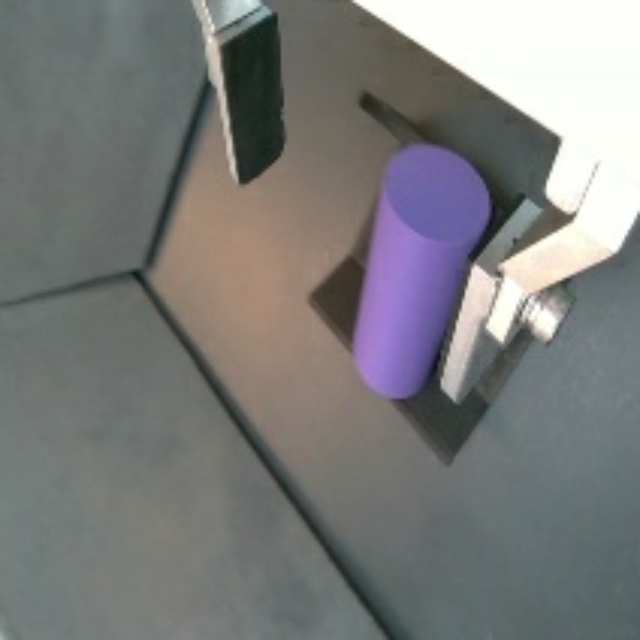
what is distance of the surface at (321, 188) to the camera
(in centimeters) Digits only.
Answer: 34.3
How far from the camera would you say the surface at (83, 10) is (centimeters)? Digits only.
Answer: 35.7
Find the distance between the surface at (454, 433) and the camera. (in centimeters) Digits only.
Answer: 27.5
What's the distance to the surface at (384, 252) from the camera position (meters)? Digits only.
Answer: 0.221
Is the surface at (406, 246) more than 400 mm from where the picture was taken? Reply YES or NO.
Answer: NO
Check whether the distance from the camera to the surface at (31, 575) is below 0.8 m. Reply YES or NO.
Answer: YES
